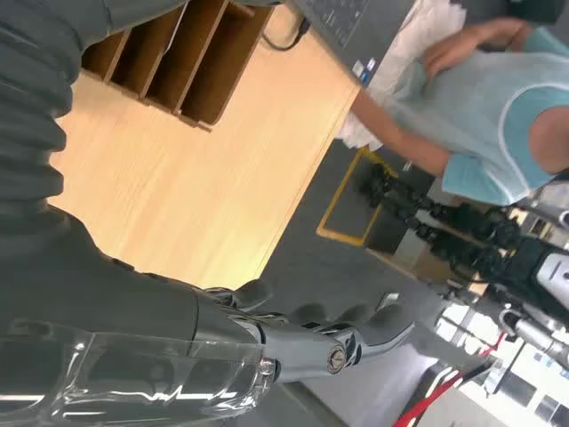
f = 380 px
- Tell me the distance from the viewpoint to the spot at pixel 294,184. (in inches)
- 25.5 inches
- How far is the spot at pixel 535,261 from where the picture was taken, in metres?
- 1.697 metres
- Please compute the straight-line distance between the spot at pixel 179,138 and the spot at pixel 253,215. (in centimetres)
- 19.1 centimetres
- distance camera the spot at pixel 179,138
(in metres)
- 0.460 metres
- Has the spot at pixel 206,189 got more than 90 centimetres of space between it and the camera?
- no
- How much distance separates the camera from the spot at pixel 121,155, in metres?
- 0.424 metres
